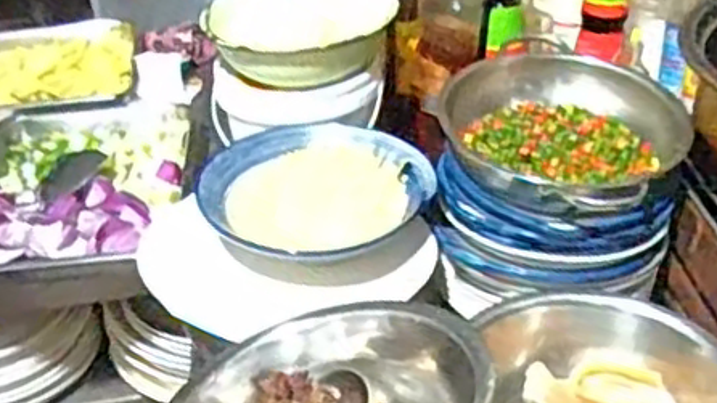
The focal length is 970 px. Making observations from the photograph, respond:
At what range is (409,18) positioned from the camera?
4.322 feet

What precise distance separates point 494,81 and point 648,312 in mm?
356

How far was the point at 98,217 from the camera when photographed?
4.005ft

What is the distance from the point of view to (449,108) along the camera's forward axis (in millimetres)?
1108

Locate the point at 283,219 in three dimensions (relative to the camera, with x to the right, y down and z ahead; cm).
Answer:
(-7.9, 1.9, 102.5)

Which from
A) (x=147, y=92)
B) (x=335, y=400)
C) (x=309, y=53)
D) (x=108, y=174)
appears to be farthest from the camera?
(x=147, y=92)

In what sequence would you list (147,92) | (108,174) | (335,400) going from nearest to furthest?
(335,400)
(108,174)
(147,92)

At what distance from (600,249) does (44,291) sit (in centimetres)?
75.3

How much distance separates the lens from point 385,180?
1.04 metres

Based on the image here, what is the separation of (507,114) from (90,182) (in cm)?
55.1

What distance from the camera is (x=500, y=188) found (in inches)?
40.42

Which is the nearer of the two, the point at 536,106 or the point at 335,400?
the point at 335,400

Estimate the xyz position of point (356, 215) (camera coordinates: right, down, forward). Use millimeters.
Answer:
(-3, 16, 1021)

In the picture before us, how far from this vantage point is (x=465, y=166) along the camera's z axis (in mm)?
1051

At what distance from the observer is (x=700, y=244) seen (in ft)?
3.33

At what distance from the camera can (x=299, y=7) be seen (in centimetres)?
117.8

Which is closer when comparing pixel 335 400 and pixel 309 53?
pixel 335 400

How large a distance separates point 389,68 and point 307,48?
0.26 meters

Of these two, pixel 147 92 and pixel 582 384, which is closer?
pixel 582 384

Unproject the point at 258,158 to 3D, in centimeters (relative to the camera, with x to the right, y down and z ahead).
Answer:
(-11.2, -4.8, 108.2)

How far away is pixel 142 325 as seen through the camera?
1.41 m

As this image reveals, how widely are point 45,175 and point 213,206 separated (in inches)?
16.11

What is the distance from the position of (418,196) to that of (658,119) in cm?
27.3
